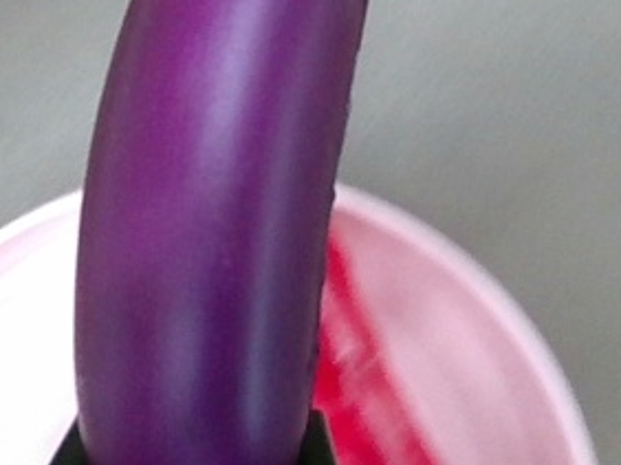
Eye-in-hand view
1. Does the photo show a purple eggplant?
Yes
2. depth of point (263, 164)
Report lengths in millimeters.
Around 99 mm
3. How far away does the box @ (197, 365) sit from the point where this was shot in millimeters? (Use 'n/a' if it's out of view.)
n/a
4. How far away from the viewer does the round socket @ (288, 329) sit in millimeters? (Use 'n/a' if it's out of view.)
n/a
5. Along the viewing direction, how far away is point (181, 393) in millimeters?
Around 105 mm
